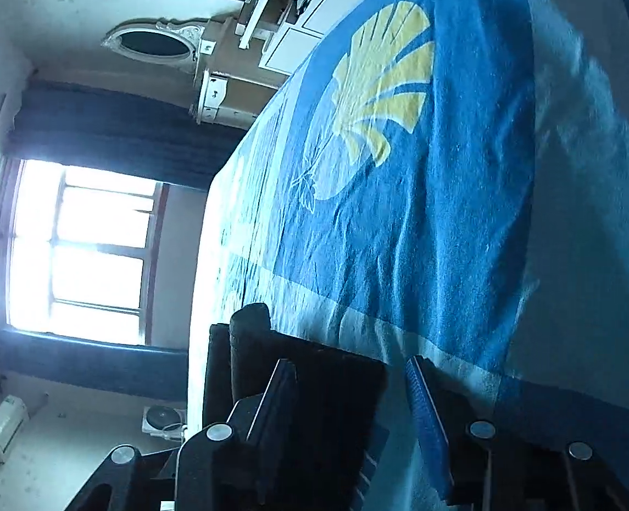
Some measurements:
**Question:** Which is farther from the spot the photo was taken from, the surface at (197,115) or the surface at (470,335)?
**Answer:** The surface at (197,115)

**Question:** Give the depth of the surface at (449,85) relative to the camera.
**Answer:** 12.0 centimeters

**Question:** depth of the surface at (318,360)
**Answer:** 13.5 centimeters

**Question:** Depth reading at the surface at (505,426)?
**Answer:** 7.3 centimeters

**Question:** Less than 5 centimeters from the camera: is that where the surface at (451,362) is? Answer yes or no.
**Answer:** No

